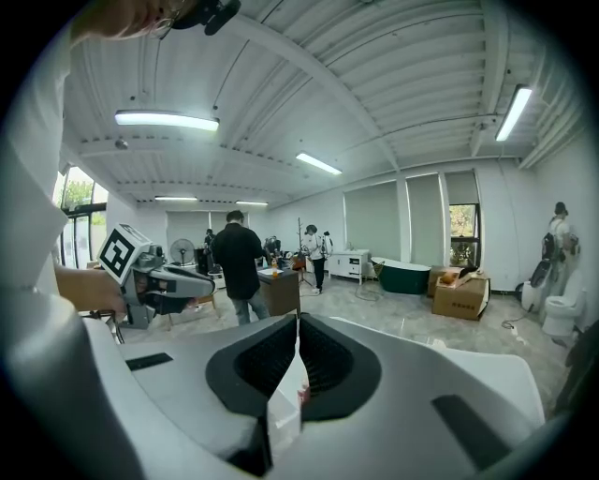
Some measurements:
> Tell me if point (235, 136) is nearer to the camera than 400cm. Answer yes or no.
yes
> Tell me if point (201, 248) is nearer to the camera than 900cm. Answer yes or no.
yes
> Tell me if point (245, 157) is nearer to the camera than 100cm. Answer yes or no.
no
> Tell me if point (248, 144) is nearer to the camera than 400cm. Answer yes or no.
yes
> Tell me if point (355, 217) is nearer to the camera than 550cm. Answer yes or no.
yes
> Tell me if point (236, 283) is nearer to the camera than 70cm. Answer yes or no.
no
